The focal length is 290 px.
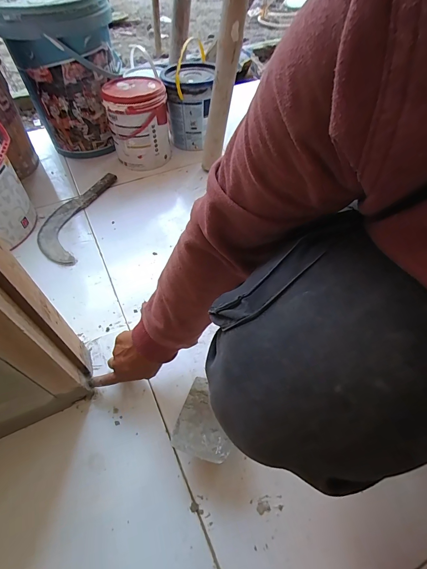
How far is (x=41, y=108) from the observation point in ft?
2.766

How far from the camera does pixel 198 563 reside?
0.359m

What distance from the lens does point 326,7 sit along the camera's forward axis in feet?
0.478

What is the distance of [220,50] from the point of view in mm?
729

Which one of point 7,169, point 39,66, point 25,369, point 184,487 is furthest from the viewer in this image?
point 39,66

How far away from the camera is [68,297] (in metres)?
0.625

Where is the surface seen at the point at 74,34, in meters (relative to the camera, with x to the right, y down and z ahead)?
(-0.347, -0.623, 0.736)

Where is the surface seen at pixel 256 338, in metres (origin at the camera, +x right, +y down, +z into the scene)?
(0.026, 0.034, 0.180)

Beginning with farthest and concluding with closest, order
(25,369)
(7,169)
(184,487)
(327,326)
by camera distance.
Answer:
(7,169)
(184,487)
(25,369)
(327,326)

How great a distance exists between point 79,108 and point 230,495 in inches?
39.42

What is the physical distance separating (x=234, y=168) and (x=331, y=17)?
0.115m

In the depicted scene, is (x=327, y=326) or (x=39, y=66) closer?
(x=327, y=326)

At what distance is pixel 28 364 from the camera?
348mm

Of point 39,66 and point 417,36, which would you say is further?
point 39,66

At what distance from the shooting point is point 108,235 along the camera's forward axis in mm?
744

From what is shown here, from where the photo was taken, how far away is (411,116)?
0.127 meters

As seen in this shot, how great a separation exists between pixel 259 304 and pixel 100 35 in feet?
3.101

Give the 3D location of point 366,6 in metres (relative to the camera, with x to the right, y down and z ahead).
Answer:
(0.060, -0.109, 0.122)

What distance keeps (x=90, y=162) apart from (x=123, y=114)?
9.42 inches

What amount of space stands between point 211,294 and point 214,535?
1.049 feet

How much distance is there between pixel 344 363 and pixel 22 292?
0.326m

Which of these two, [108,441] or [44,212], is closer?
[108,441]

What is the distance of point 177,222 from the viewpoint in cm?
77.6
